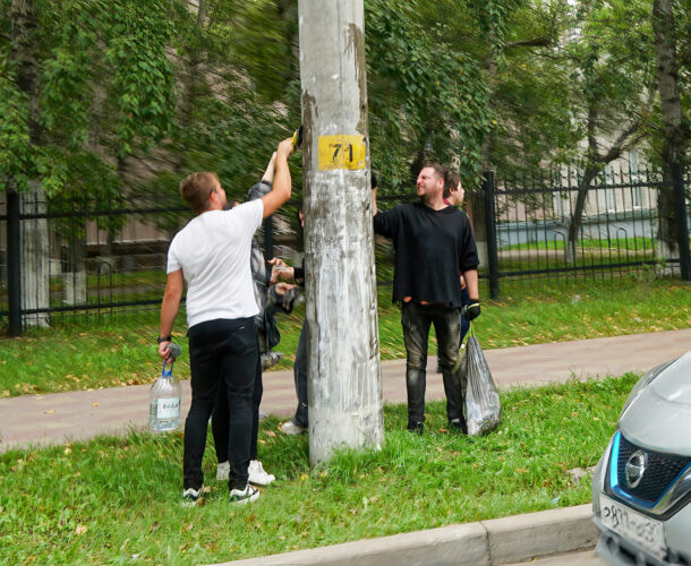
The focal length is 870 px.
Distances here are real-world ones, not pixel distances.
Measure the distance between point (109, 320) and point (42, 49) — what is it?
410 centimetres

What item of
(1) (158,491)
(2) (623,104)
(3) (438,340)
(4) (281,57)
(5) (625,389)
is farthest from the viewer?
(2) (623,104)

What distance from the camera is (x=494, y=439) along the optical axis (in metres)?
5.66

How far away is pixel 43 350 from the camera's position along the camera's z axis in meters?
10.3

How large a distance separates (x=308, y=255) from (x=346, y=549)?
1886 millimetres

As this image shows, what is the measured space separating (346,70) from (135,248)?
61.0ft

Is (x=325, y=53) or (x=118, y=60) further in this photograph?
(x=118, y=60)

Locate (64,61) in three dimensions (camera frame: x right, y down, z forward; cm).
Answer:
(-344, -270, 1067)

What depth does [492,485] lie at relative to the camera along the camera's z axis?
489cm

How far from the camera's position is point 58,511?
4.57 meters

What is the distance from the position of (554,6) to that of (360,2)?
15334 millimetres

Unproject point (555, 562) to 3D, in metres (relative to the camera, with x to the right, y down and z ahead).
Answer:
(1.00, 1.33, 4.16)

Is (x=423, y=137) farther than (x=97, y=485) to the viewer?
Yes

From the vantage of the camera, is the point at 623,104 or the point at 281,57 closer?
the point at 281,57

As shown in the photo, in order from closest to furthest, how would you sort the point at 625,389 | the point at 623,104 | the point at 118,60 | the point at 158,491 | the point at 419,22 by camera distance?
the point at 158,491 < the point at 625,389 < the point at 118,60 < the point at 419,22 < the point at 623,104

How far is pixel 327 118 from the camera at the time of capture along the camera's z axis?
5.10m

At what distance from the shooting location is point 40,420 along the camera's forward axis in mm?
6969

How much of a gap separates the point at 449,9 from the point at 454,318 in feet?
41.9

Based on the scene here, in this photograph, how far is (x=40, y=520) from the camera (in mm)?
4414

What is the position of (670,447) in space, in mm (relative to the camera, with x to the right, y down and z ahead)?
(1158, 588, 3117)

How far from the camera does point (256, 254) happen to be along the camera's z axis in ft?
17.6

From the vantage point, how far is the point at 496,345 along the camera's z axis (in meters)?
10.5

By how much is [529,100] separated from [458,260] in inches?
574
